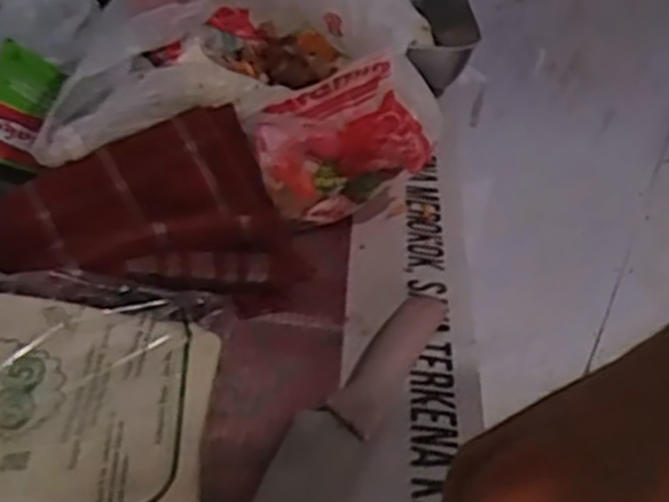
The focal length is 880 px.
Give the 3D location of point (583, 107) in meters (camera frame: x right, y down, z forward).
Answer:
(0.269, -0.155, 0.941)

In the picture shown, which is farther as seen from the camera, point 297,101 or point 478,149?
point 478,149

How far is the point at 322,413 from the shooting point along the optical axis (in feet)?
1.240

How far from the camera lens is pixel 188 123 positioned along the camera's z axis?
45.0 centimetres

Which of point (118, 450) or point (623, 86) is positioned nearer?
point (118, 450)

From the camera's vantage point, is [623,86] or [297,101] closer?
[297,101]

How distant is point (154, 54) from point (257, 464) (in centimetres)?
25.2

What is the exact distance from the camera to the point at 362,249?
48.9 centimetres

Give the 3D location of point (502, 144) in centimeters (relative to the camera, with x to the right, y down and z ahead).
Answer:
(18.6, -11.7, 97.0)

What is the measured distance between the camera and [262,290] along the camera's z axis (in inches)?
16.59

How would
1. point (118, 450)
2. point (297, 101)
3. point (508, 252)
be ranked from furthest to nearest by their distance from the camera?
point (508, 252), point (297, 101), point (118, 450)

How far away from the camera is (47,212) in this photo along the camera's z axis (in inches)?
16.80

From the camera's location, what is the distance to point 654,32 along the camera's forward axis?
89.1cm

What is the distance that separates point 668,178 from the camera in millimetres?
998

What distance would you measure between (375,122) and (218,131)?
8.2 cm

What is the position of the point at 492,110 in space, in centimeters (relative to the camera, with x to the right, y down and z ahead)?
(17.1, -15.2, 94.9)

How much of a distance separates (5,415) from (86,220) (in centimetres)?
12.3

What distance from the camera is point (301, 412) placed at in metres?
0.379

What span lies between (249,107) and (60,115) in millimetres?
100

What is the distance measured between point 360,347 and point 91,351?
130 millimetres

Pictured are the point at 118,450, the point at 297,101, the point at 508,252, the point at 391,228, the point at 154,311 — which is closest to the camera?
the point at 118,450

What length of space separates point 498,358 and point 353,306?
730 millimetres

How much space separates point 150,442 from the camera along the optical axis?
12.73 inches
